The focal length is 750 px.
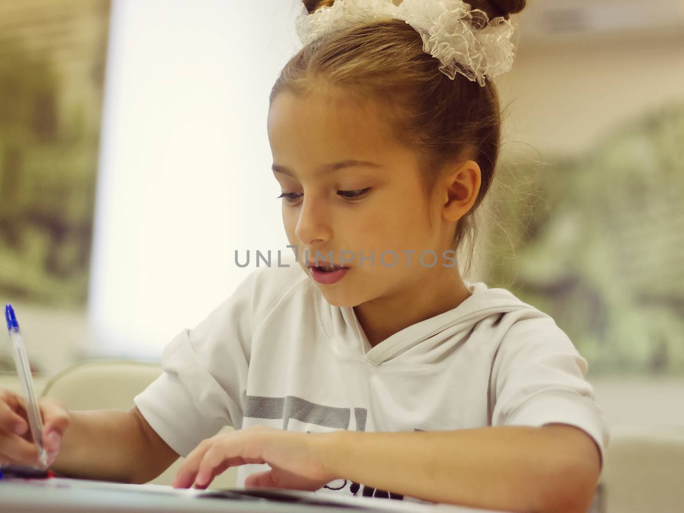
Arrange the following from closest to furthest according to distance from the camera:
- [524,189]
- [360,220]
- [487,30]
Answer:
[360,220] < [487,30] < [524,189]

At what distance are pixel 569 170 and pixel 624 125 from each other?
0.28 metres

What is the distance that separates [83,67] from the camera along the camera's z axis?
2780mm

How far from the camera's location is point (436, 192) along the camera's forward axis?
3.12 ft

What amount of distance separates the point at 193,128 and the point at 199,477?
221cm

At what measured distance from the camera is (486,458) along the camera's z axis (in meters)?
0.65

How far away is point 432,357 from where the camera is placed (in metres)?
0.92

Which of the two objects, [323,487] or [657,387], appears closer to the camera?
[323,487]

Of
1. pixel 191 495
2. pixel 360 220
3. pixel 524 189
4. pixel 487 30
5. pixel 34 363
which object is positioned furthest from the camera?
pixel 34 363

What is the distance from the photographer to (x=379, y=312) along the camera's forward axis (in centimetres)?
101

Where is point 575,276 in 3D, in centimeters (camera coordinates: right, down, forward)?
(95, 8, 304)

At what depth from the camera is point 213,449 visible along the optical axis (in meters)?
0.68

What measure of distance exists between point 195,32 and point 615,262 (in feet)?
6.14

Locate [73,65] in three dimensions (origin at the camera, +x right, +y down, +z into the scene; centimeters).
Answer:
(-100, -71, 278)

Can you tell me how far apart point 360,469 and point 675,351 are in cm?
251

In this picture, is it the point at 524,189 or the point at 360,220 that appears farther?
the point at 524,189

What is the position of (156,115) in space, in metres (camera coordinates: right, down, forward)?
(-0.69, -0.52, 2.77)

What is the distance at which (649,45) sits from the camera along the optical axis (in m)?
3.05

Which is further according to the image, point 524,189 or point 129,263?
point 129,263

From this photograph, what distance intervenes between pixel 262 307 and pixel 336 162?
11.5 inches

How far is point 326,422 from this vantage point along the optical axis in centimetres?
94

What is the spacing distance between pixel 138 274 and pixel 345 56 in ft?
6.46

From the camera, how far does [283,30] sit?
9.13 feet
